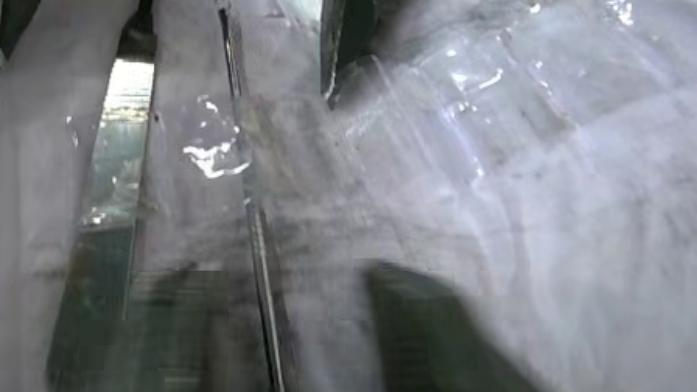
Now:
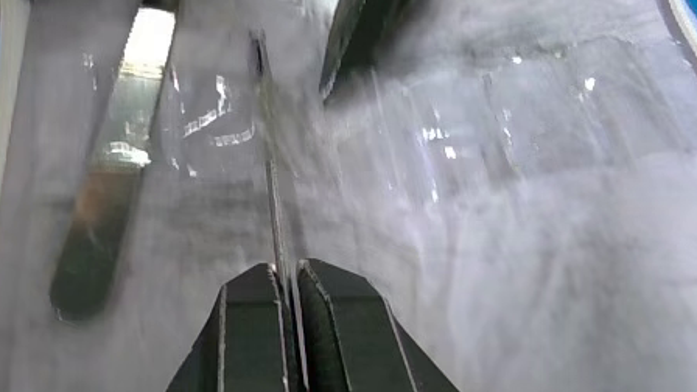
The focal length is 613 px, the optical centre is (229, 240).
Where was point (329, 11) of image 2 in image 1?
[315, 17]
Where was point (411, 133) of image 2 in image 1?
[434, 111]
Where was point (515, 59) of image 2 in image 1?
[532, 9]
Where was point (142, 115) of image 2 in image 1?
[129, 162]
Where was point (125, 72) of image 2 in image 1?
[105, 119]
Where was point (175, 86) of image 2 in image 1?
[161, 126]
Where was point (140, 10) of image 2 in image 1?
[116, 57]
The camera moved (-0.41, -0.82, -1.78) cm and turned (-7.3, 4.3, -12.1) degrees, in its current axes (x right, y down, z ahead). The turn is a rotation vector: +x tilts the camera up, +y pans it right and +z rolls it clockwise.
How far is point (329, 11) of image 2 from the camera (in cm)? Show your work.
In image 1: (315, 17)
Lens distortion: small
With the camera's turn undone = (315, 17) rotated by (7.3, -4.3, 12.1) degrees = (327, -53)
Disparity in y = -53 - 11 = -64 px
Pixels from centre = -53 - 240 = -293 px
Depth = (focal length * move down - pixels from centre * move ahead) / disparity = (613 * (-0.82) - (-293) * (-1.78)) / (-64) = (-502.66 - 521.54) / (-64) = -1024.2 / (-64) = 16.0 cm
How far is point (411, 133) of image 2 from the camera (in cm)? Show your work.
In image 1: (434, 111)
Lens distortion: small
With the camera's turn undone = (434, 111) rotated by (7.3, -4.3, 12.1) degrees = (420, 74)
Disparity in y = 74 - 133 = -59 px
Pixels from centre = 74 - 240 = -166 px
Depth = (focal length * move down - pixels from centre * move ahead) / disparity = (613 * (-0.82) - (-166) * (-1.78)) / (-59) = (-502.66 - 295.48) / (-59) = -798.14 / (-59) = 13.5 cm
